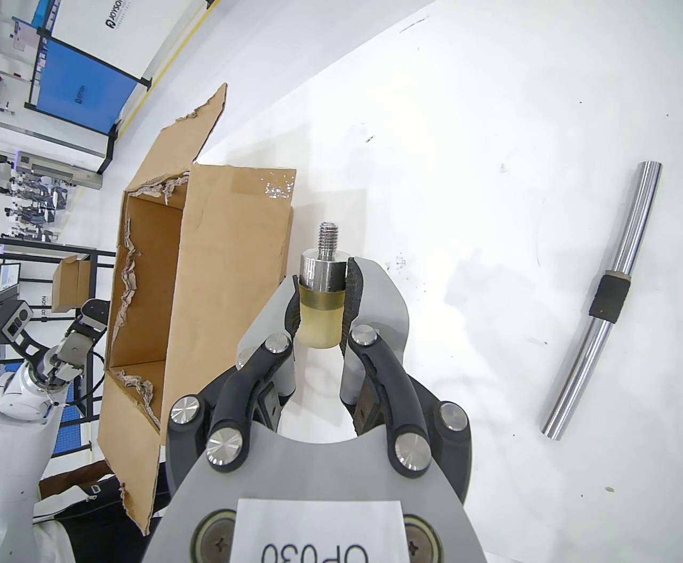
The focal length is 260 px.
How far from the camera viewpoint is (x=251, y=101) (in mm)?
1574

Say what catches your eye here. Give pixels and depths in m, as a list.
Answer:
- cardboard box [213,277]: 0.257 m
- white table [481,133]: 0.248 m
- steel rod [602,299]: 0.174 m
- threaded stud [320,313]: 0.118 m

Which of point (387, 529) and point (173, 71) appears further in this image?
point (173, 71)

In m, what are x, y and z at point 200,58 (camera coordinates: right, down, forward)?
(-1.101, -1.836, 2.121)

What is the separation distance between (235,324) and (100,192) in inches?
185.43

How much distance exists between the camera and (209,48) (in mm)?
2046

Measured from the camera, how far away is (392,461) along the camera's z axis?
56mm

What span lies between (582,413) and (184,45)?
3.605 m

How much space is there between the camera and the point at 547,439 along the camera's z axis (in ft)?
0.648

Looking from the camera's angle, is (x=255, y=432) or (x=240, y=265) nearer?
(x=255, y=432)

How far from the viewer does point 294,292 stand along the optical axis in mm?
109

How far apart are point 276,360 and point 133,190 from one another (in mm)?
459

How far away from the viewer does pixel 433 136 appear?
27.9 cm

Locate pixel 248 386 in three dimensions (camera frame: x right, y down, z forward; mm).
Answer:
(-23, 33, 72)

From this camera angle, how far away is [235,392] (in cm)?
7.0

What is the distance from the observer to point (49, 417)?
418 millimetres

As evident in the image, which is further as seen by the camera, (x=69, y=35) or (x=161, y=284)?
(x=69, y=35)

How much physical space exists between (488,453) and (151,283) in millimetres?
527
